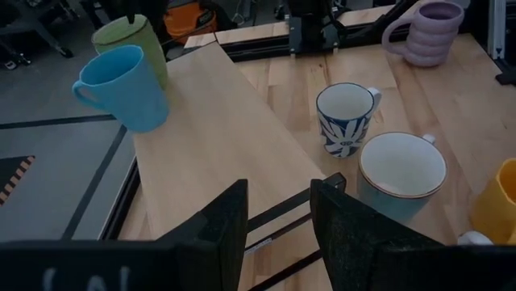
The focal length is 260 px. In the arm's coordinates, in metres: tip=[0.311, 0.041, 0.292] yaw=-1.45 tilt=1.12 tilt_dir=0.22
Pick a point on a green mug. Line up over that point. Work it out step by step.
Green mug: pixel (133, 39)
Going straight down, the gripper lands: below the picture
Error right in the picture ≈ -0.204 m
Error up in the picture ≈ 0.312 m
Picture right, in the arm's axes = (cos(yaw), sin(yaw)) = (cos(-1.45), sin(-1.45)) = (0.121, -0.993)
Picture up, in the arm's axes = (-sin(yaw), cos(yaw)) = (0.993, 0.121)
Move = error right × picture right + error up × picture up = -0.204 × (0.121, -0.993) + 0.312 × (0.993, 0.121) = (0.285, 0.240) m
Target = tip + move = (0.311, 0.041) + (0.285, 0.240) = (0.596, 0.281) m
Length of the move = √(0.285² + 0.240²) = 0.373 m
Lined up already (within 0.02 m)? 0.373 ≥ 0.02, so no
